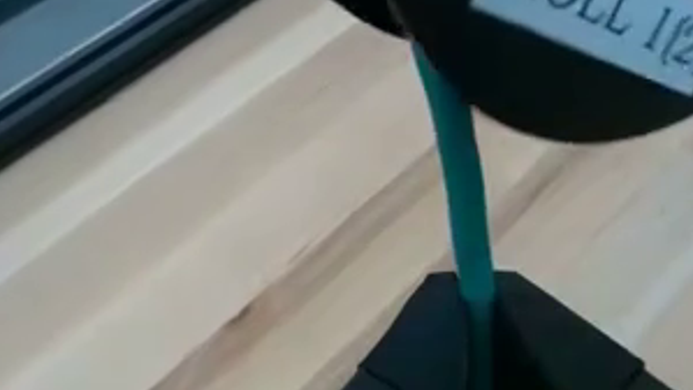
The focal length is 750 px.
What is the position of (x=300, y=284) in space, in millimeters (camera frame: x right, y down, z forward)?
(-20, 39, 333)

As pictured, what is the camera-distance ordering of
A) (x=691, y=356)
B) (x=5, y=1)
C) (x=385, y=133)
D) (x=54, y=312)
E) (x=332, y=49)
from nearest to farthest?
(x=691, y=356)
(x=54, y=312)
(x=385, y=133)
(x=332, y=49)
(x=5, y=1)

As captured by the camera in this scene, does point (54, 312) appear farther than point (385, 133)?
No

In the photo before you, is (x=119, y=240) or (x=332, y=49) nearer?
(x=119, y=240)

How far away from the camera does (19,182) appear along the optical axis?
0.374 m

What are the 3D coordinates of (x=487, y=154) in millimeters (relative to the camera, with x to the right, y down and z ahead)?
(70, -20, 364)

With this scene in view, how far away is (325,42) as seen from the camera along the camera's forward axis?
41.1 cm

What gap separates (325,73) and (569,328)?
32.6 cm

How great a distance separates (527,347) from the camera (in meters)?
0.080

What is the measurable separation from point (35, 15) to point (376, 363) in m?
1.748

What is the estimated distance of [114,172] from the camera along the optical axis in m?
0.373

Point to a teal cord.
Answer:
(453,205)

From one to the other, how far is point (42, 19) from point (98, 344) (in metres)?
1.480

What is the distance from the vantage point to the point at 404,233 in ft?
1.128

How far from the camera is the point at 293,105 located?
1.275ft

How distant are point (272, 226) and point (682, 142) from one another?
0.672 ft

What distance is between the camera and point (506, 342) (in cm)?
8.6

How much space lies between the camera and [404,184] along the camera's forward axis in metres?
0.358
